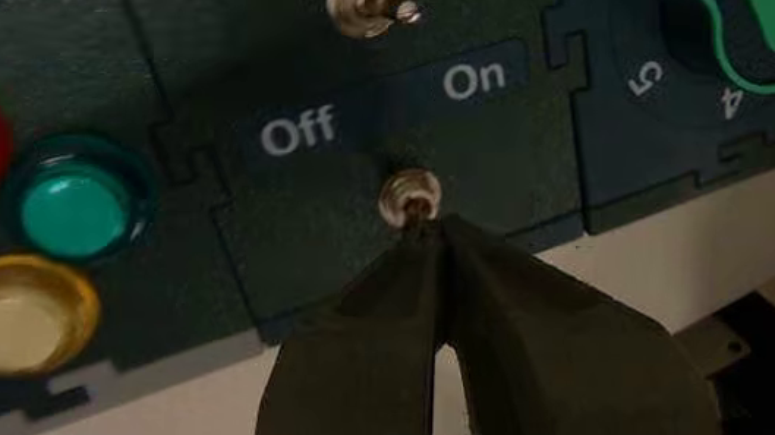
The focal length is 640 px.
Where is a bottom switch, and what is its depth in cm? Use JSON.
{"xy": [409, 198], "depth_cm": 16.6}
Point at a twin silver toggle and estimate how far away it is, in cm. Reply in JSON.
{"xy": [371, 5], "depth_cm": 14.4}
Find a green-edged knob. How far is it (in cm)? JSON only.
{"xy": [758, 5], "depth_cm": 15.3}
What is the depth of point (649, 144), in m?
0.184
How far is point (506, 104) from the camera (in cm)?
16.8
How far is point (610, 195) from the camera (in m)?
0.187
